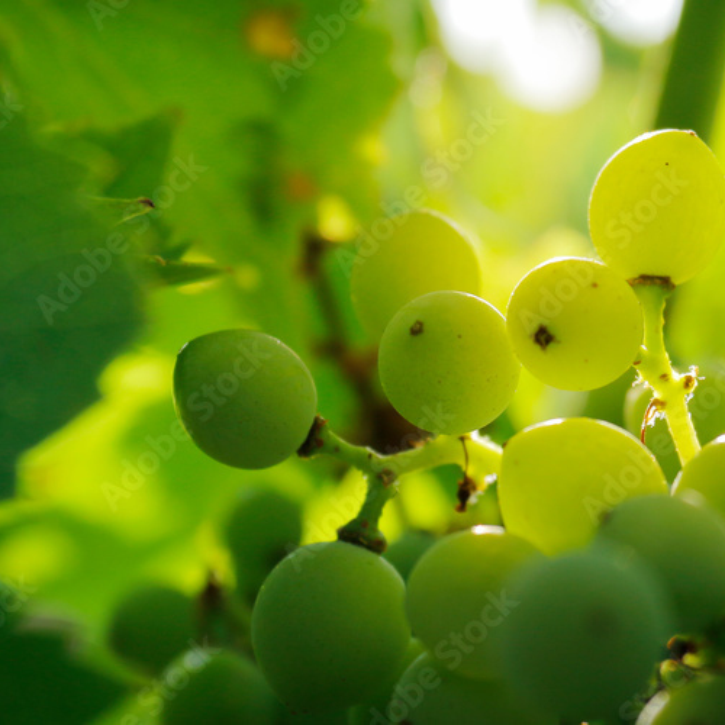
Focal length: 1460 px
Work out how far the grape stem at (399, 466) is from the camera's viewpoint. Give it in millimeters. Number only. 144
